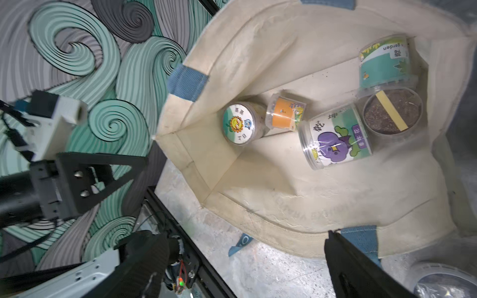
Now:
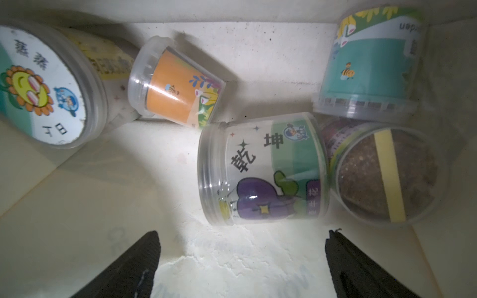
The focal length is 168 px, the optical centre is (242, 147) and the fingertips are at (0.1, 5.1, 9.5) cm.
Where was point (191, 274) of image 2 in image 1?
[302, 203]
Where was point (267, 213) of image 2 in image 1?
[336, 150]
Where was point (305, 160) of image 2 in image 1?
[349, 117]
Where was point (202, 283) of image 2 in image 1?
[309, 205]
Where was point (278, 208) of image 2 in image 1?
[340, 145]
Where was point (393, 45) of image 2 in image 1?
[383, 57]
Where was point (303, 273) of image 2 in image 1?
[370, 187]
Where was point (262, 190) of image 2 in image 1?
[330, 136]
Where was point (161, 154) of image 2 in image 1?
[276, 151]
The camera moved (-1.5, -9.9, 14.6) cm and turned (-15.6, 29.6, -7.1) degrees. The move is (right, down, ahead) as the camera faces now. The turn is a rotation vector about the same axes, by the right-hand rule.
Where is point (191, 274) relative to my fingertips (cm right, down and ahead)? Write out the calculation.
Same point in image 1: (302, 203)
Lens distortion: small
Without the rotation = (302, 203) rotated by (15.6, -29.6, 7.1) degrees = (208, 155)
Parallax in y = 155 − 274 = -119 px
Pixels from centre = 155 − 147 = 8 px
Depth = (focal length × move down − pixels from centre × move ahead) / parallax = (168 × (-9.9) − 8 × 14.6) / (-119) = (-1663.2 − 116.8) / (-119) = -1780 / (-119) = 15.0 cm
Right of the camera ≈ -4.6 cm
Down from the camera ≈ 10.7 cm
Offset = (right, down, depth) − fingertips = (-4.6, 10.7, 15.0) − (0.1, 5.1, 9.5) = (-4.7, 5.6, 5.5) cm
Between the fingers? no
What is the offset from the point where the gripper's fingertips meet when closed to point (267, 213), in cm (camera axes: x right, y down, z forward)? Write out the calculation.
Same point in image 1: (336, 150)
Lens distortion: small
Without the rotation = (336, 150) rotated by (15.6, -29.6, 7.1) degrees = (243, 111)
Parallax in y = 111 − 213 = -102 px
Pixels from centre = 111 − 147 = -36 px
Depth = (focal length × move down − pixels from centre × move ahead) / parallax = (168 × (-9.9) − (-36) × 14.6) / (-102) = (-1663.2 − (-525.6)) / (-102) = -1137.6 / (-102) = 11.2 cm
Right of the camera ≈ 1.6 cm
Down from the camera ≈ 4.1 cm
Offset = (right, down, depth) − fingertips = (1.6, 4.1, 11.2) − (0.1, 5.1, 9.5) = (1.5, -1.0, 1.7) cm
Between the fingers? no
